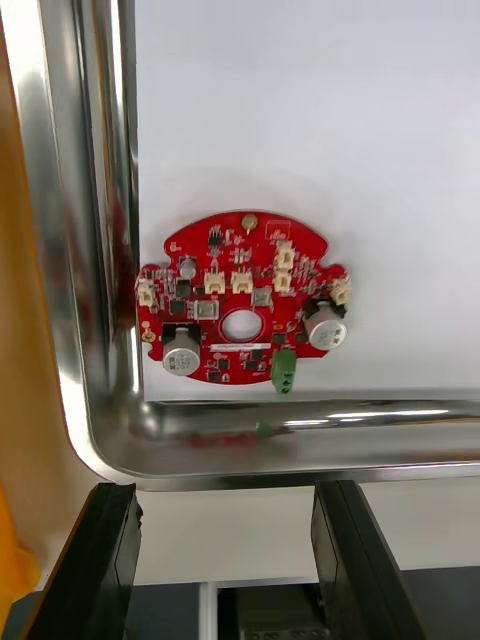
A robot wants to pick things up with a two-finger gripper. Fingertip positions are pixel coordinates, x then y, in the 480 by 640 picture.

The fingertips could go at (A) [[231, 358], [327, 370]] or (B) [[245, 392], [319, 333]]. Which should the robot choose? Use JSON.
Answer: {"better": "A", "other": "blocked"}

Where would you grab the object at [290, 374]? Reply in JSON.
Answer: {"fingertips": [[250, 358], [309, 370]]}

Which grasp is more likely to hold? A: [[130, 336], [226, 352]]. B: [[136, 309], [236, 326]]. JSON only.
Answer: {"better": "A", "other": "slips"}

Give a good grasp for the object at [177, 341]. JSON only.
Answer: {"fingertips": [[138, 342], [224, 343]]}

